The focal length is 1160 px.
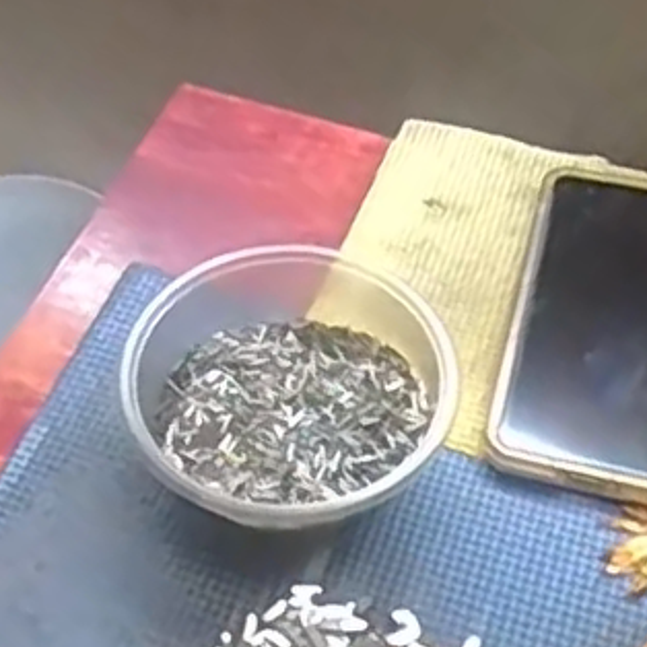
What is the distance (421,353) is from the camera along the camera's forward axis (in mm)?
425

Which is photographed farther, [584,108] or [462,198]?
[584,108]

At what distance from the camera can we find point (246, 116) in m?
0.567

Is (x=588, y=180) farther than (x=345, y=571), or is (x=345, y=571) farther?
(x=588, y=180)

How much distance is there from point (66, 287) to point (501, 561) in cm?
22.0

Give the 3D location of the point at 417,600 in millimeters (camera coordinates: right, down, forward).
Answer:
(32, 95, 395)

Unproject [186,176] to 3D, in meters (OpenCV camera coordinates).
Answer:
(-0.064, -0.068, 0.543)

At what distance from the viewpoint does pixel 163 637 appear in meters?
0.384

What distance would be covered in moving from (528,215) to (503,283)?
40mm

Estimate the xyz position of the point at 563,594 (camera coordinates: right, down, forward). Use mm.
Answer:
(82, 93, 398)

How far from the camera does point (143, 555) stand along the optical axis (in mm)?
404

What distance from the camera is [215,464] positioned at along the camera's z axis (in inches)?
15.99

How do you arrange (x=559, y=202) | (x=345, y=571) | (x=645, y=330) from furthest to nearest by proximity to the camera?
(x=559, y=202), (x=645, y=330), (x=345, y=571)

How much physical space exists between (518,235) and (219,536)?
0.638 ft

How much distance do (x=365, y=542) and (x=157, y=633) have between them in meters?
0.078

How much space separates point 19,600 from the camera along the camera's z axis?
0.397m

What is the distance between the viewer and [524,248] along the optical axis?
0.501 m

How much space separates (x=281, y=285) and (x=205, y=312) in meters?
0.038

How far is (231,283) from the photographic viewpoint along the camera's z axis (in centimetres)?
43.8

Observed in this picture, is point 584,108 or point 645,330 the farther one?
point 584,108

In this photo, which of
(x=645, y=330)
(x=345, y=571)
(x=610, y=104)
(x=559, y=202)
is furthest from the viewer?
(x=610, y=104)

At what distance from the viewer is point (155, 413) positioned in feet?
1.372

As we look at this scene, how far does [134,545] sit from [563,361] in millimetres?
175
